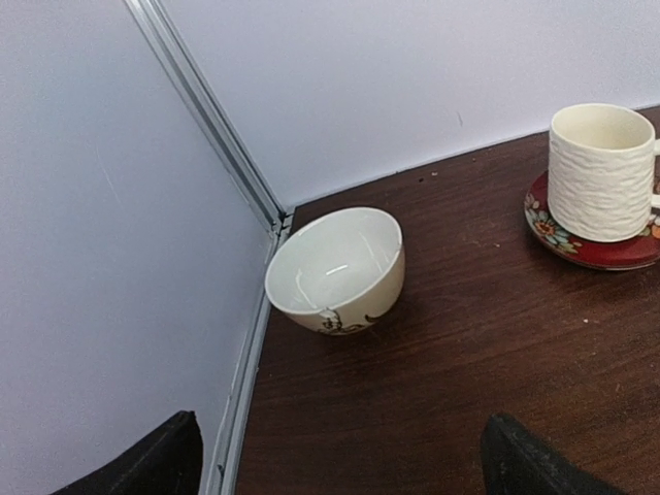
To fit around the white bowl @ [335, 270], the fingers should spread 4.5 inches.
